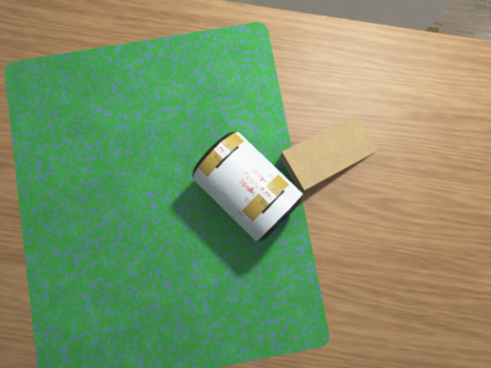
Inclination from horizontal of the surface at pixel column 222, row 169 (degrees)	15
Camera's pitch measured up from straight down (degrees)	9
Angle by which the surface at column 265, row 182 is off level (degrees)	20
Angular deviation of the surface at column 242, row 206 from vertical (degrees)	51
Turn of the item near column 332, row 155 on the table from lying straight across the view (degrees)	29
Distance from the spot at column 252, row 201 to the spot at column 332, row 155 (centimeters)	13
